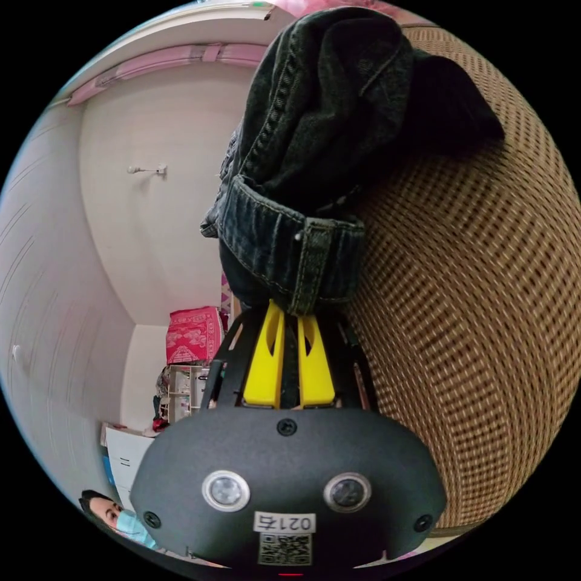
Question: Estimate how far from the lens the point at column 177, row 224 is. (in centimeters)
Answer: 196.5cm.

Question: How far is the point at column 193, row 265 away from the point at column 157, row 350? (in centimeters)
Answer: 226.5cm.

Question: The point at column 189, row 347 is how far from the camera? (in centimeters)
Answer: 294.9cm.

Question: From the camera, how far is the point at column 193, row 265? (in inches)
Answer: 101.0in.

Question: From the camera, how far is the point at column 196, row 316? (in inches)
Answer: 129.6in.

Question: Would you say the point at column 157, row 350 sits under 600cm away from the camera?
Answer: Yes.

